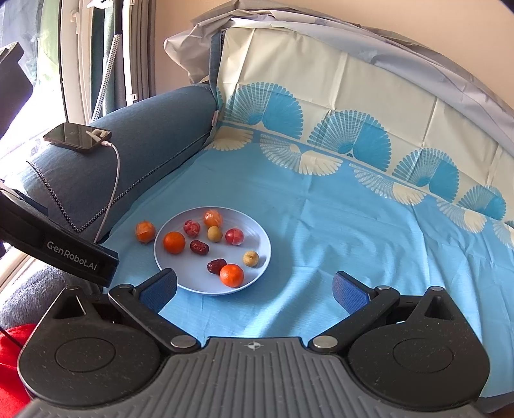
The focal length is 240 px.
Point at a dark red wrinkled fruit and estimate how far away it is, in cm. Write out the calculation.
Position in the image: (199, 247)
Edge pixels: (190, 244), (208, 251)
Span in the image = √((208 - 190)² + (251 - 244)²) = 19 px
Physical span ≈ 3.3 cm
Distance = focal length · physical span / span in the image = 240 · 3.3 / 19 = 41.7 cm
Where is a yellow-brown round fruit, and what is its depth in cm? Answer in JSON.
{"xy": [250, 258], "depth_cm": 38.9}
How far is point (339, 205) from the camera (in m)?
0.560
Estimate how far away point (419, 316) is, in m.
0.061
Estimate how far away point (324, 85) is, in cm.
63.0
